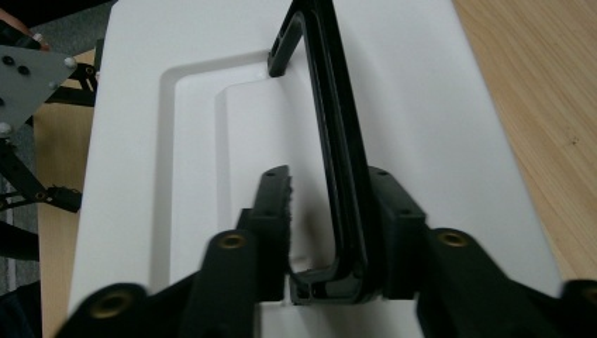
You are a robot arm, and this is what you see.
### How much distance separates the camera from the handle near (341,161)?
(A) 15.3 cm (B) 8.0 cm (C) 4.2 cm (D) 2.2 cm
(B)

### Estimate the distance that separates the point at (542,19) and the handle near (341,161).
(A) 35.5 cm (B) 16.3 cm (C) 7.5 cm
(A)

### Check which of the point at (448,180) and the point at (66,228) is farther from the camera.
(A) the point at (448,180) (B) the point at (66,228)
(B)

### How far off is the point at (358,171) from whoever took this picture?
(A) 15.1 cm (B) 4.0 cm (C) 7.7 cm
(C)

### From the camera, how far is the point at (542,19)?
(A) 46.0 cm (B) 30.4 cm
(B)

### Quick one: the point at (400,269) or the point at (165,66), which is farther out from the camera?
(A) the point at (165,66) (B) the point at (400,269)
(A)

